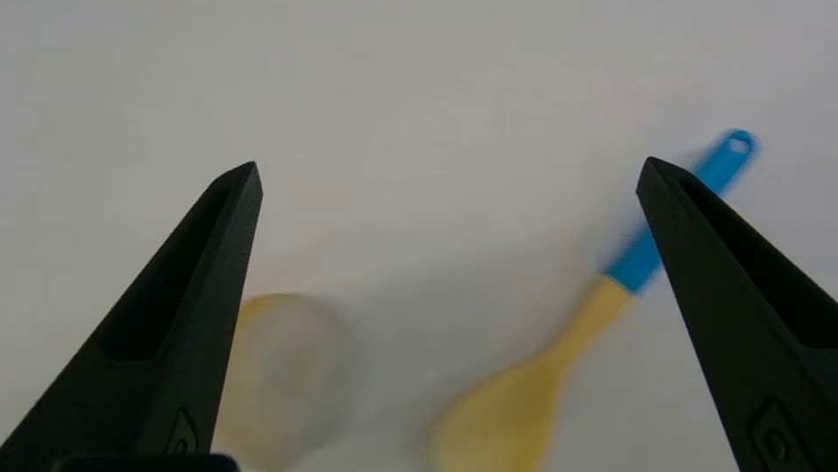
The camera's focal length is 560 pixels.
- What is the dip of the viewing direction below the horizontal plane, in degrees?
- 89°
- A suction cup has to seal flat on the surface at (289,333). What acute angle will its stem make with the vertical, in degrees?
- 35°
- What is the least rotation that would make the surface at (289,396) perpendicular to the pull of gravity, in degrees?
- 20°
